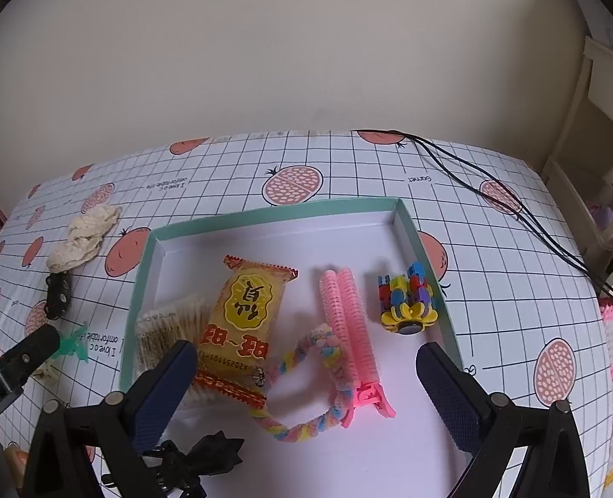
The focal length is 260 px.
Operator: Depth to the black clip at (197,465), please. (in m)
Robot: approximately 0.11 meters
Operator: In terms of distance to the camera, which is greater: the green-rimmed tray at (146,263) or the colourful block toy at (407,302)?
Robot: the green-rimmed tray
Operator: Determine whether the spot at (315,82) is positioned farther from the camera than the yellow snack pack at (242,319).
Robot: yes
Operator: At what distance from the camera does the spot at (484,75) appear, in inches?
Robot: approximately 10 inches
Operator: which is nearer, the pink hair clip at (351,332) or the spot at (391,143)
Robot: the pink hair clip at (351,332)
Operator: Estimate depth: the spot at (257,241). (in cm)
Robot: approximately 23 centimeters
